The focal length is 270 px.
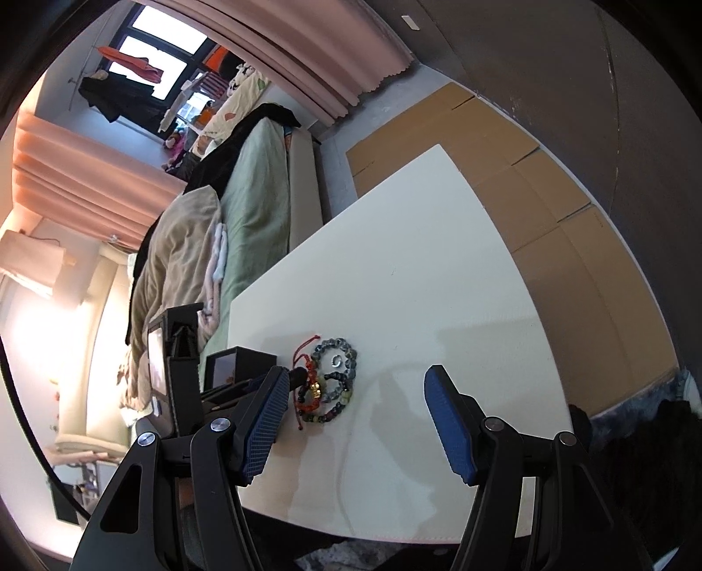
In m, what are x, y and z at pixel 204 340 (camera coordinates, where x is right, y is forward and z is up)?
(-0.326, 0.517, -0.081)

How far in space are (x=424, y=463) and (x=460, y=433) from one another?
127 mm

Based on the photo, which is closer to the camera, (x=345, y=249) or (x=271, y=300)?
(x=345, y=249)

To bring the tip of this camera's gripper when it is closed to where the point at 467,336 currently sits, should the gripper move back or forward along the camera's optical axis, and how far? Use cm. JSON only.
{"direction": "forward", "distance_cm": 5.6}

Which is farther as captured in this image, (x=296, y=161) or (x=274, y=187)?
(x=296, y=161)

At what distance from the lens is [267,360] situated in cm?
32.3

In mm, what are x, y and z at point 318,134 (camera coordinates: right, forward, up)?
(-239, 1491, 1081)

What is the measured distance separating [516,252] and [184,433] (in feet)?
2.339

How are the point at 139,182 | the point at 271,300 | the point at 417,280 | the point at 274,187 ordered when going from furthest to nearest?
the point at 139,182 → the point at 274,187 → the point at 271,300 → the point at 417,280

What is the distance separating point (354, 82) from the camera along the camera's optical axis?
3.870 ft

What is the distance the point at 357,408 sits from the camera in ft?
0.761

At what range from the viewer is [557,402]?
12.5 cm

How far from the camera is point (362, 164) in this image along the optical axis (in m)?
1.127

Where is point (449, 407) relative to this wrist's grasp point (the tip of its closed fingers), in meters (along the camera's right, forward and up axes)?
(0.032, -0.042, -0.001)

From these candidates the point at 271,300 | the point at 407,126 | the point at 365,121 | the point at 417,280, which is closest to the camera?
the point at 417,280

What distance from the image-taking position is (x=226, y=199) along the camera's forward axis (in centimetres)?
81.3

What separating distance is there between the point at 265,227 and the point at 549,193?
2.605 feet

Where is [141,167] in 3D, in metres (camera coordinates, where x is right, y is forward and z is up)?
(-1.533, 1.290, 0.968)

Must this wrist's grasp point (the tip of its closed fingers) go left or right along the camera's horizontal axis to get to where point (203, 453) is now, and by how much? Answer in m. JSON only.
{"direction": "left", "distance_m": 0.045}

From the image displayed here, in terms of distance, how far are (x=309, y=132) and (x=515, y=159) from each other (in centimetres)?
129.6

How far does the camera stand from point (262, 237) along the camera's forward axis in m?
0.667

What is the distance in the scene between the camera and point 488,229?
19.3cm

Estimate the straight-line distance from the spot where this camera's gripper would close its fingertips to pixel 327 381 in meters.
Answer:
0.147

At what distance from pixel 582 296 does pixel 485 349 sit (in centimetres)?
49.9

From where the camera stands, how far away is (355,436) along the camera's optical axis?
22.3 cm

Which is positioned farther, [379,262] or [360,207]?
[360,207]

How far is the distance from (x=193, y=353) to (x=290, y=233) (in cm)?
67.1
